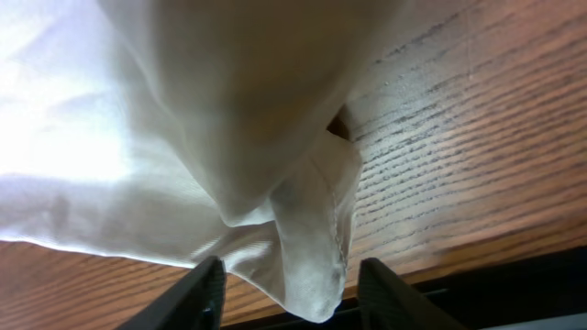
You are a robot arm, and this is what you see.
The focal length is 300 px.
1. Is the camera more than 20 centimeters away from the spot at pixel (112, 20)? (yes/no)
No
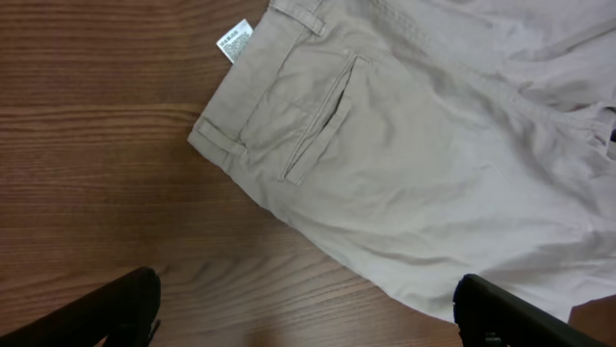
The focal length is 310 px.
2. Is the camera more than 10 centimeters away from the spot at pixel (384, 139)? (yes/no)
Yes
